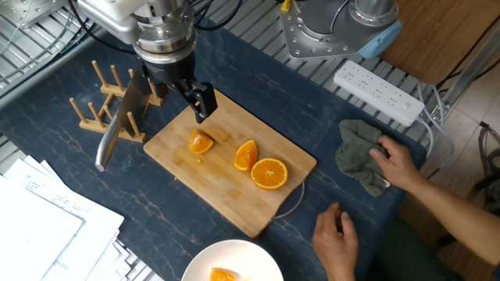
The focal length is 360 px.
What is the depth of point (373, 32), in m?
0.85
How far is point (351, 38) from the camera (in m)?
0.90
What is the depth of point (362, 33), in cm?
85.7
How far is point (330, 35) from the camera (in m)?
1.00
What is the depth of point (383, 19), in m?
0.82
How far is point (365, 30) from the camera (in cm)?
84.8
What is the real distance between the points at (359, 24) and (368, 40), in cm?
4.7
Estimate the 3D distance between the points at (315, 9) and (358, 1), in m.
0.15
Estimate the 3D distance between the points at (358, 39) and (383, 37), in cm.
6.1
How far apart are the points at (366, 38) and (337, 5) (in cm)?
11.6
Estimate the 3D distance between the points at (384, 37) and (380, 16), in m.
0.06
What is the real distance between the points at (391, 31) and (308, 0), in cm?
23.1
